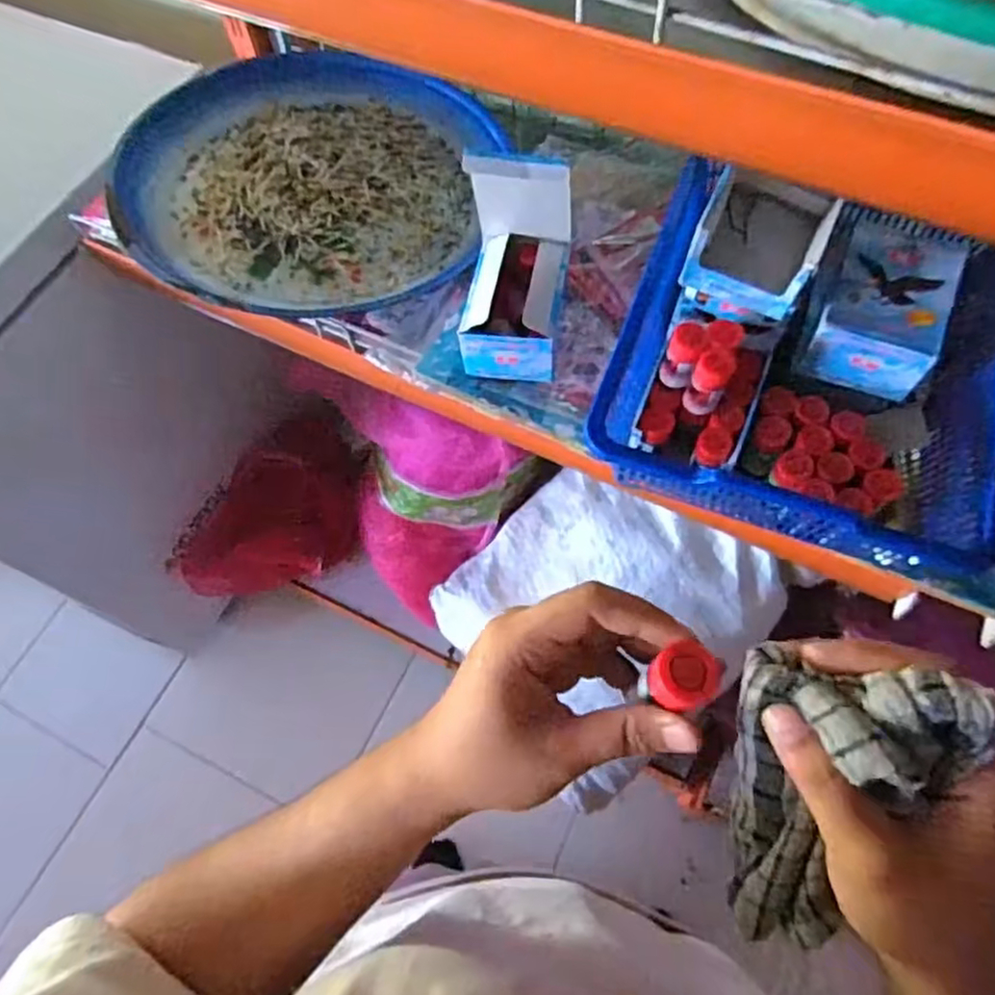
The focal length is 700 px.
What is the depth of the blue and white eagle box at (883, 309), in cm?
49.9
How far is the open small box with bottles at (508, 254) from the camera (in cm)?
54.2
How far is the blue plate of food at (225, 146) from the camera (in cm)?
70.8
